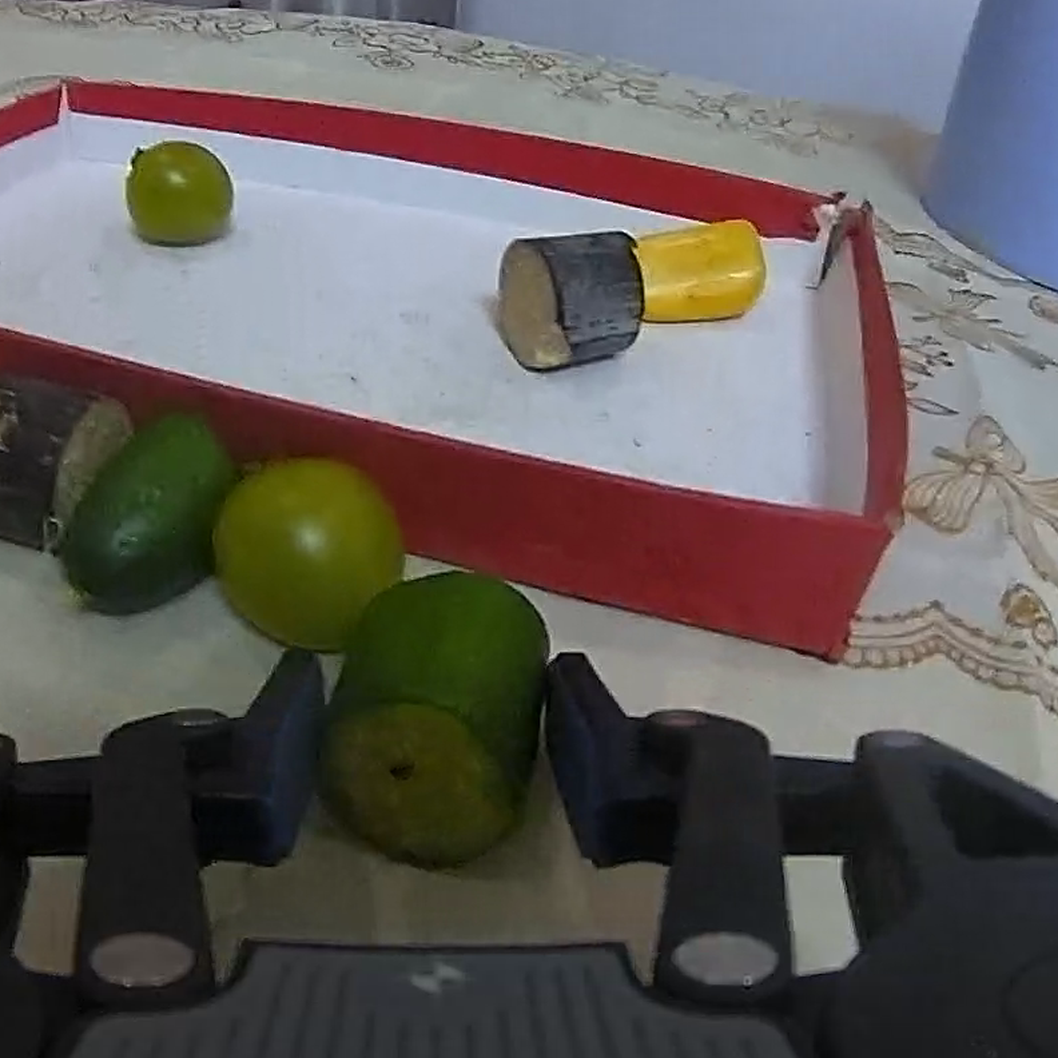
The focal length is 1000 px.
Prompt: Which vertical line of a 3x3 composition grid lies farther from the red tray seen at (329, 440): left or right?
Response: right

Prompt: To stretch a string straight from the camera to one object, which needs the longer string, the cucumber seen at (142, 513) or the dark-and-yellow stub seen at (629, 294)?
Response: the dark-and-yellow stub

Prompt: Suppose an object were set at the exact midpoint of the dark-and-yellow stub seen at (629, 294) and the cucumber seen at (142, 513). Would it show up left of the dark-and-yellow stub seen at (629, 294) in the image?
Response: yes

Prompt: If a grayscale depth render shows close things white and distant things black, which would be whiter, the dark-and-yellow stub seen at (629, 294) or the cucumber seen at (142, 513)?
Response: the cucumber

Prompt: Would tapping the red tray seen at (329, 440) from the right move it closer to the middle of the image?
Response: no

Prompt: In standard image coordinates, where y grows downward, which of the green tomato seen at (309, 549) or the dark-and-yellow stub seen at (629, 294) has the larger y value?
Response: the green tomato

